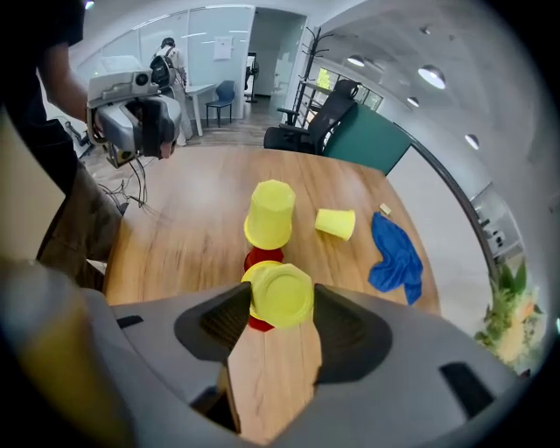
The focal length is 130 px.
What is the depth value of the spot at column 226, row 333? Reply in plain English.
=> The camera sees the spot at column 226, row 333 at a depth of 2.6 in.
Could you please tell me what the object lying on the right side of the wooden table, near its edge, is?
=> It is a crumpled blue cloth.
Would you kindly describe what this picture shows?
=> A gripper holds a yellow cup over a wooden table with other cups and a blue cloth, while people and chairs can be seen in the room beyond.
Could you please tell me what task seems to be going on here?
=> Stacking or sorting cups
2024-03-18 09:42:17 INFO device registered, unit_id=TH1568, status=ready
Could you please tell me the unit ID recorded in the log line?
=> TH1568
Which has the larger depth value, the spot at column 168, row 282 or the spot at column 360, row 285? Reply in plain English.
=> Of the two, the spot at column 168, row 282 and the spot at column 360, row 285, the farther is the spot at column 360, row 285.
Between the yellow cup at column 282, row 297 and the red cup at column 258, row 324, how far is it? Reply in plain English.
=> The straight-line distance between the red cup at column 258, row 324 and the yellow cup at column 282, row 297 is 3.0 in.
Which one is deeper in the image, the yellow cup at column 282, row 297 or the red cup at column 258, row 324? Reply in plain English.
=> Of the red cup at column 258, row 324 and the yellow cup at column 282, row 297, the one sitting further away is the red cup.
